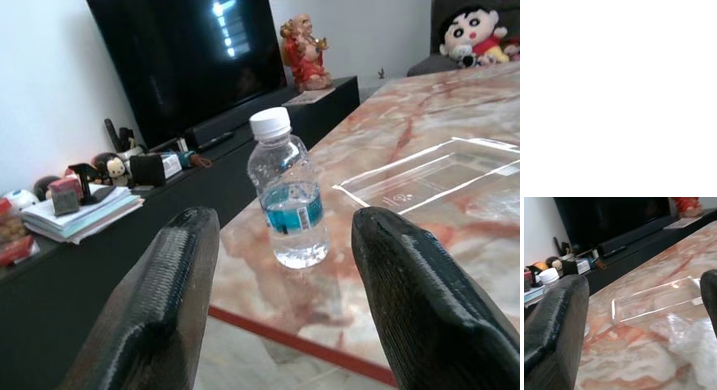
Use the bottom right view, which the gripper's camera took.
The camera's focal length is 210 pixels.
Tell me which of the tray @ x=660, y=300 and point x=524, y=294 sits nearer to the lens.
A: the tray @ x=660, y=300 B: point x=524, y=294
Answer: A
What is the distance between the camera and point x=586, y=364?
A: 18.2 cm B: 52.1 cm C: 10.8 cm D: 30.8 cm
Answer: D
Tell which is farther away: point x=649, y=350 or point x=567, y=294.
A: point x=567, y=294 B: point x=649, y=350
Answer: B
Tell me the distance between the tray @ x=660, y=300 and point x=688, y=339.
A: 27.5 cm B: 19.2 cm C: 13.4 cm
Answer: C
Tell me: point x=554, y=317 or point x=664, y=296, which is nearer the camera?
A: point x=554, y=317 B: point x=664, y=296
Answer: A
